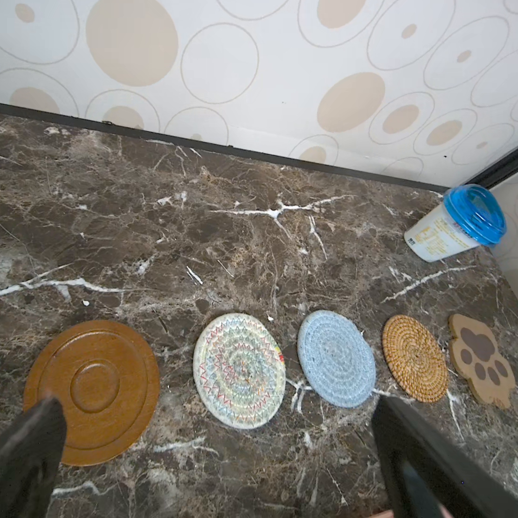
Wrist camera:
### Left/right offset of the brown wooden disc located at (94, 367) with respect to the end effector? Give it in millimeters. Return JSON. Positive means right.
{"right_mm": -111}

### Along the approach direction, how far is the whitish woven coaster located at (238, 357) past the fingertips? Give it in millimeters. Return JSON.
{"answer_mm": 181}

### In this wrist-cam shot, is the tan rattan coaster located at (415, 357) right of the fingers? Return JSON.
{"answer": true}

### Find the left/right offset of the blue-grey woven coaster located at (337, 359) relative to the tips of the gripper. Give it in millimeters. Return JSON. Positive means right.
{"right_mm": 141}

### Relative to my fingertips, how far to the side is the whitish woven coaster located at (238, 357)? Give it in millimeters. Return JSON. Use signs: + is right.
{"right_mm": 19}

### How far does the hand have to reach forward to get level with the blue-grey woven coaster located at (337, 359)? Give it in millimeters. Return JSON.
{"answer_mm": 212}

